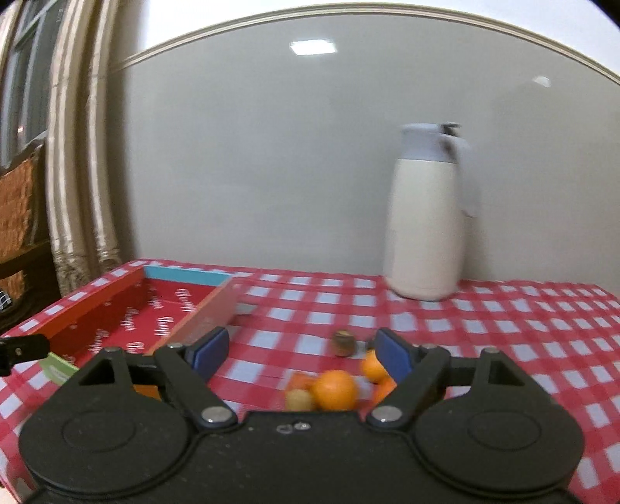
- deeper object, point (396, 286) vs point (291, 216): point (291, 216)
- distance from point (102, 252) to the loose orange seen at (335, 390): 690 mm
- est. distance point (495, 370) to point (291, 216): 516 mm
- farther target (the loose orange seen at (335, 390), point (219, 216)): point (219, 216)
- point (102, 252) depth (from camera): 618 mm
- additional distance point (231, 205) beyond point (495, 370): 514 mm
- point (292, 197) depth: 556 mm
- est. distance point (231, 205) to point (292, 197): 134 mm
